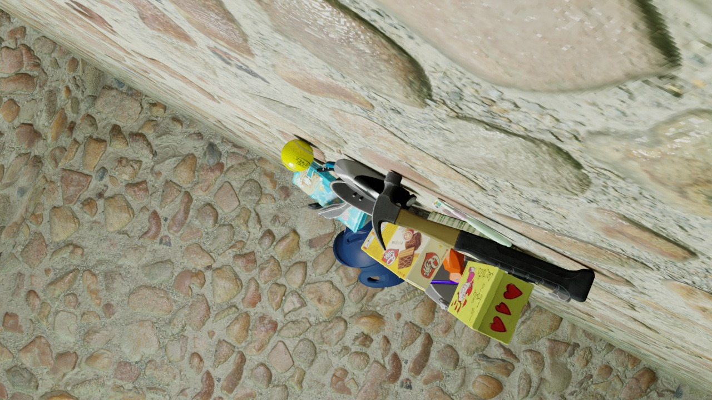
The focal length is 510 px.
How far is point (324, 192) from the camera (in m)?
1.28
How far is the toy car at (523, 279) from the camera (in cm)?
121.7
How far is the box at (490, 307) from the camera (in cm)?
97.6
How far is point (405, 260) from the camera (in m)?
1.11
